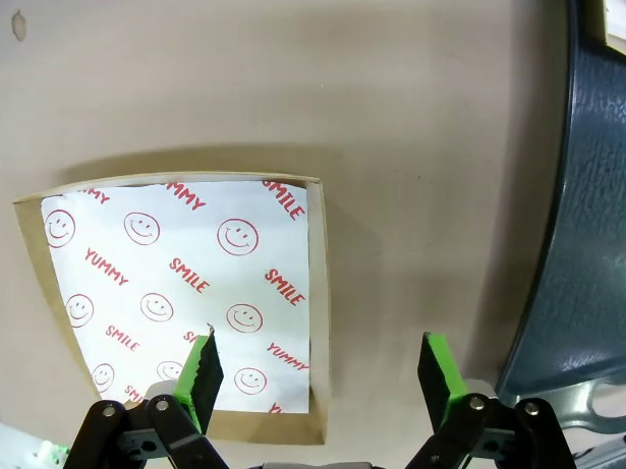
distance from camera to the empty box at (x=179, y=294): 16.2 centimetres
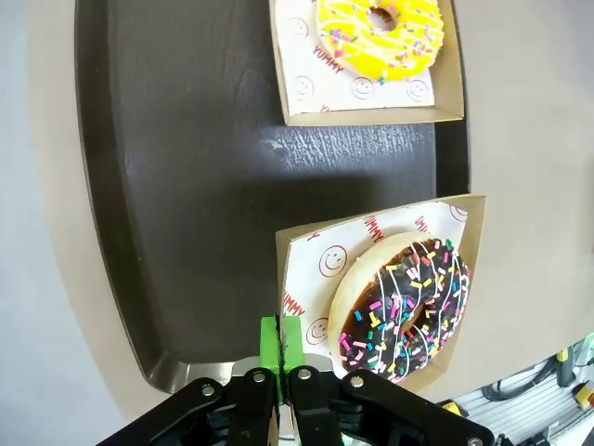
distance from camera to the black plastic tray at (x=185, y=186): 24.4 centimetres
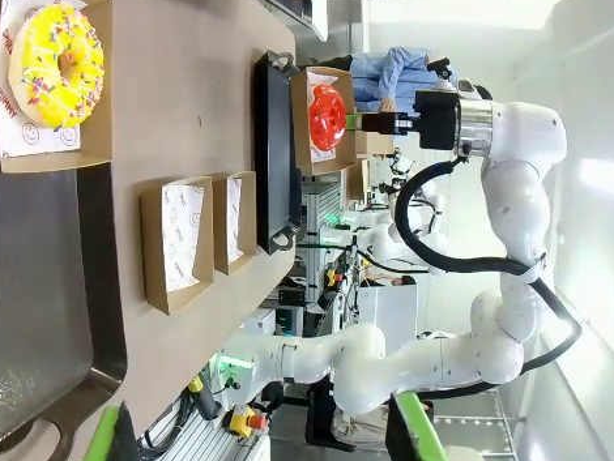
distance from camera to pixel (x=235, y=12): 73.9 centimetres
